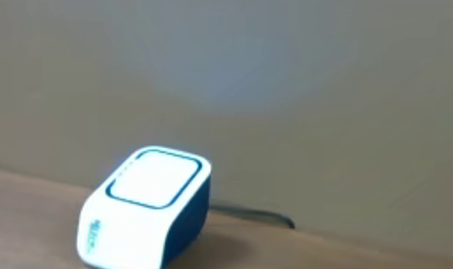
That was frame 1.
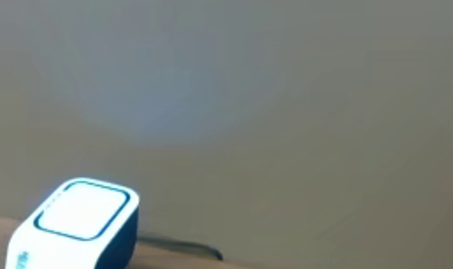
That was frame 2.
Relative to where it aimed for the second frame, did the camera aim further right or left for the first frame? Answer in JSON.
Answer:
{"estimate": "left"}
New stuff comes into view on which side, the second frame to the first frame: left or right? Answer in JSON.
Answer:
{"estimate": "left"}
